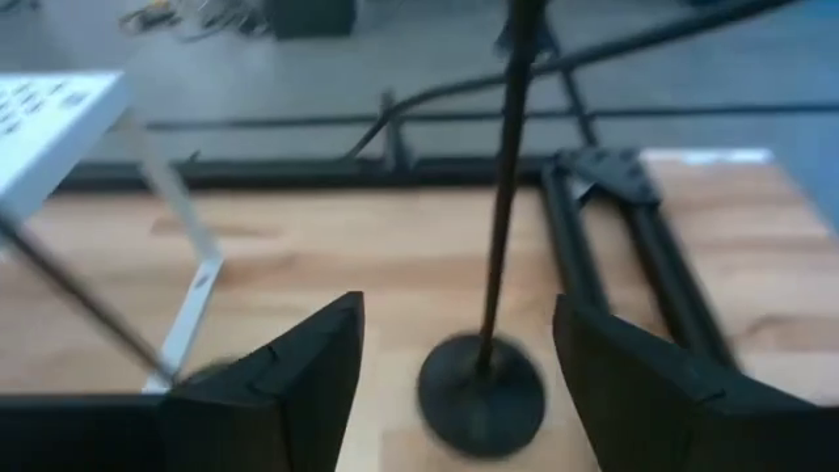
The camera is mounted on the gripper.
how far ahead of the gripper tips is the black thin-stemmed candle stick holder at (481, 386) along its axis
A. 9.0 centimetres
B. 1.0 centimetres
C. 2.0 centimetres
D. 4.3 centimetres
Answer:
A. 9.0 centimetres
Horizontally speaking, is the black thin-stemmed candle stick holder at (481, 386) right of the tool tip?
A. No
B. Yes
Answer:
B. Yes
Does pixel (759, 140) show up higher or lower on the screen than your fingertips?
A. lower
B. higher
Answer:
B. higher
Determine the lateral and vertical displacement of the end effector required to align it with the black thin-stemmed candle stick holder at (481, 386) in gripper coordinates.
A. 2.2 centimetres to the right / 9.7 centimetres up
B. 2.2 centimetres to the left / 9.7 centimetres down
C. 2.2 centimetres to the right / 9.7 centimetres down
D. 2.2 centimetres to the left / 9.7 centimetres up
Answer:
C. 2.2 centimetres to the right / 9.7 centimetres down
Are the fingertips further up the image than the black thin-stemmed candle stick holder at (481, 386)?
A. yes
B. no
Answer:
A. yes
